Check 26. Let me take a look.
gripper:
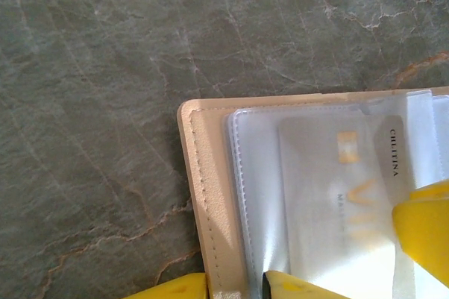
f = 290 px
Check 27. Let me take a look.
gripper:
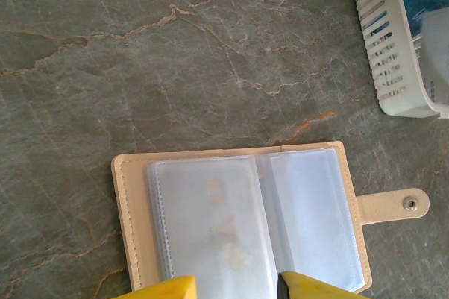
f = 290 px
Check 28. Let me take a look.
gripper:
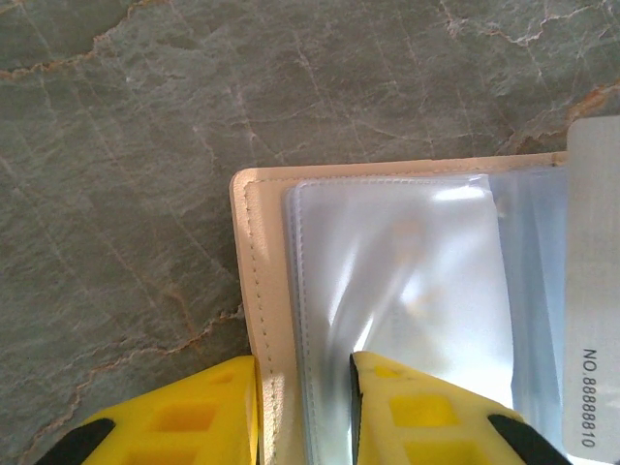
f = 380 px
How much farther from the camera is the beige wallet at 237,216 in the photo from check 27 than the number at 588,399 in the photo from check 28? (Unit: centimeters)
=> 5.2 centimeters.
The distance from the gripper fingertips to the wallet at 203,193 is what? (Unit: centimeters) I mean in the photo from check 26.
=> 3.2 centimeters.
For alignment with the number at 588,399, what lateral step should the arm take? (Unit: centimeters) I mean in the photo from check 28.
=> Right 6.9 centimeters.
